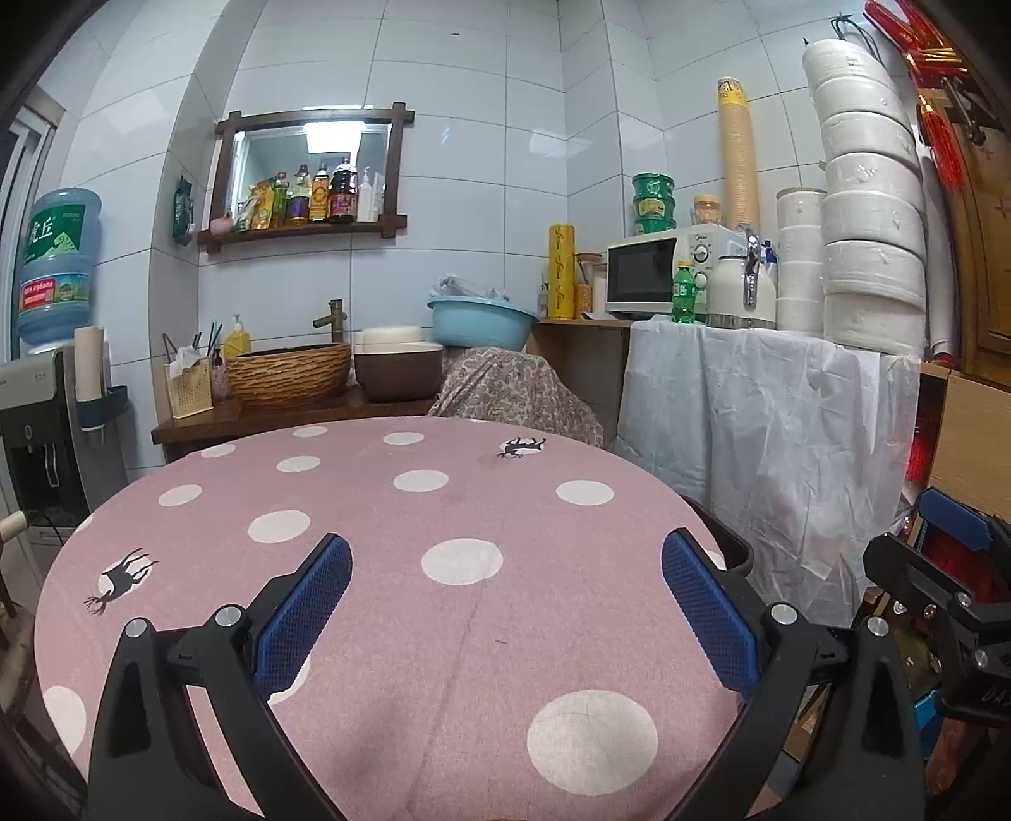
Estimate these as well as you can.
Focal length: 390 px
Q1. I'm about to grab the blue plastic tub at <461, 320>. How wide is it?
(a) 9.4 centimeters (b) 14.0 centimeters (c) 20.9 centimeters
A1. b

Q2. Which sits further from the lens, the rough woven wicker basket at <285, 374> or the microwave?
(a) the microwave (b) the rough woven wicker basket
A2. a

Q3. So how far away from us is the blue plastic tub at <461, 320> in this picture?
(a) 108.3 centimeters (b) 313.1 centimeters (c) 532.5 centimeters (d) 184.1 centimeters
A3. a

